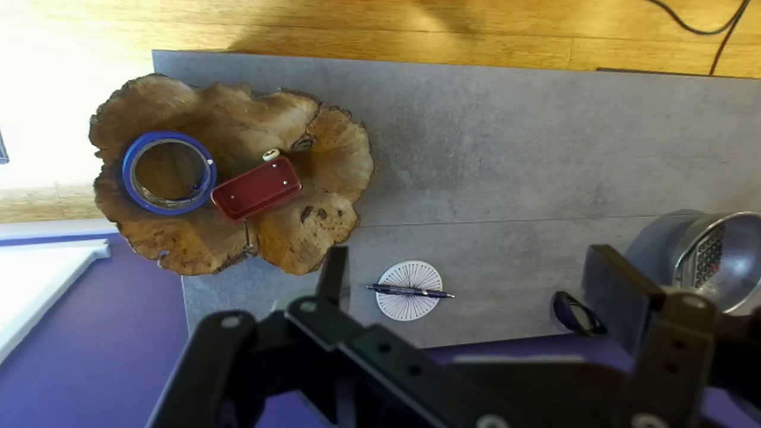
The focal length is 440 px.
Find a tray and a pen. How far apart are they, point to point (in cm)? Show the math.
Tray: pixel (232, 136), depth ≈ 51.9 cm
Pen: pixel (409, 291), depth ≈ 66.2 cm
Gap across the image ≈ 30.4 cm
Depth gap = 66.2 - 51.9 = 14.3 cm
Total distance = √(gap across the image² + depth gap²) = √(30.4² + 14.3²) = 33.6 cm
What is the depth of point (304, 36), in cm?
125.4
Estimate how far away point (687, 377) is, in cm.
8.3
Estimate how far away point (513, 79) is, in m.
0.59
